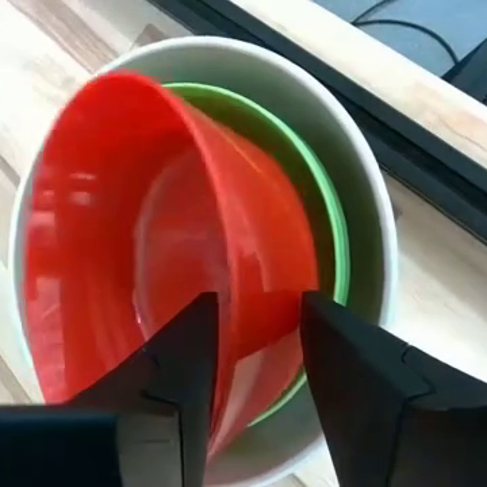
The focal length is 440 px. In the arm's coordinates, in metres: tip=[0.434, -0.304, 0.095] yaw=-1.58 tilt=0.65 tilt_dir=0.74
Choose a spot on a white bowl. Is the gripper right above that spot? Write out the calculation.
White bowl: pixel (369, 203)
Where the gripper would land: (269, 318)
Error right in the picture ~ 0.022 m
Error up in the picture ~ 0.030 m
Picture right, in the arm's axes = (cos(yaw), sin(yaw)) = (cos(-1.58), sin(-1.58)) = (-0.009, -1.000)
Picture up, in the arm's axes = (-sin(yaw), cos(yaw)) = (1.000, -0.009)
Move = error right * picture right + error up * picture up = 0.022 * (-0.009, -1.000) + 0.030 * (1.000, -0.009) = (0.030, -0.022) m
Goal = tip + move = (0.434, -0.304) + (0.030, -0.022) = (0.464, -0.326) m
Distance to move = sqrt(0.030**2 + (-0.022)**2) = 0.037 m
Lined up (within 0.02 m)? 0.037 >= 0.02, so no
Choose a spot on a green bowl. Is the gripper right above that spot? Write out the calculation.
Green bowl: pixel (332, 223)
Where the gripper would land: (269, 318)
Error right in the picture ~ 0.010 m
Error up in the picture ~ 0.026 m
Picture right, in the arm's axes = (cos(yaw), sin(yaw)) = (cos(-1.58), sin(-1.58)) = (-0.009, -1.000)
Picture up, in the arm's axes = (-sin(yaw), cos(yaw)) = (1.000, -0.009)
Move = error right * picture right + error up * picture up = 0.010 * (-0.009, -1.000) + 0.026 * (1.000, -0.009) = (0.026, -0.010) m
Goal = tip + move = (0.434, -0.304) + (0.026, -0.010) = (0.460, -0.314) m
Distance to move = sqrt(0.026**2 + (-0.010)**2) = 0.028 m
Lined up (within 0.02 m)? 0.028 >= 0.02, so no
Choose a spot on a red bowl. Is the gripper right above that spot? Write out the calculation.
Red bowl: pixel (148, 230)
Where the gripper would land: (269, 318)
Error right in the picture ~ -0.065 m
Error up in the picture ~ 0.029 m
Picture right, in the arm's axes = (cos(yaw), sin(yaw)) = (cos(-1.58), sin(-1.58)) = (-0.009, -1.000)
Picture up, in the arm's axes = (-sin(yaw), cos(yaw)) = (1.000, -0.009)
Move = error right * picture right + error up * picture up = -0.065 * (-0.009, -1.000) + 0.029 * (1.000, -0.009) = (0.030, 0.065) m
Goal = tip + move = (0.434, -0.304) + (0.030, 0.065) = (0.464, -0.239) m
Distance to move = sqrt(0.030**2 + 0.065**2) = 0.072 m
Lined up (within 0.02 m)? 0.072 >= 0.02, so no
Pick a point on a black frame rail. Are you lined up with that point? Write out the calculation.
Black frame rail: pixel (486, 202)
Where the gripper would land: (269, 318)
Error right in the picture ~ 0.053 m
Error up in the picture ~ 0.038 m
Picture right, in the arm's axes = (cos(yaw), sin(yaw)) = (cos(-1.58), sin(-1.58)) = (-0.009, -1.000)
Picture up, in the arm's axes = (-sin(yaw), cos(yaw)) = (1.000, -0.009)
Move = error right * picture right + error up * picture up = 0.053 * (-0.009, -1.000) + 0.038 * (1.000, -0.009) = (0.038, -0.053) m
Goal = tip + move = (0.434, -0.304) + (0.038, -0.053) = (0.472, -0.357) m
Distance to move = sqrt(0.038**2 + (-0.053)**2) = 0.065 m
Lined up (within 0.02 m)? 0.065 >= 0.02, so no
